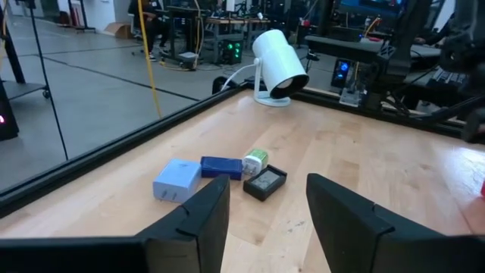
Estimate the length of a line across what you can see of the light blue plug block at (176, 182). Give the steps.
Real size ≈ 5.9 cm
Edges: (173, 201), (181, 159)
Size in pixels = √((181 - 173)² + (201 - 159)²) = 43 px
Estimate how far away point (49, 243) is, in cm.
3.5
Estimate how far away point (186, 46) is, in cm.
453.6
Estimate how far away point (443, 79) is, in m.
0.77
